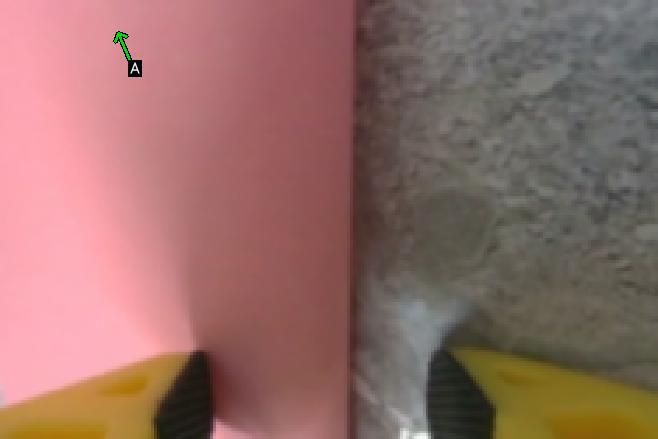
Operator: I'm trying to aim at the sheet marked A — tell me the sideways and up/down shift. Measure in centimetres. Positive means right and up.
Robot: [-3.1, 4.4]
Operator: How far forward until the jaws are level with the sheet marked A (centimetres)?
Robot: 2.5
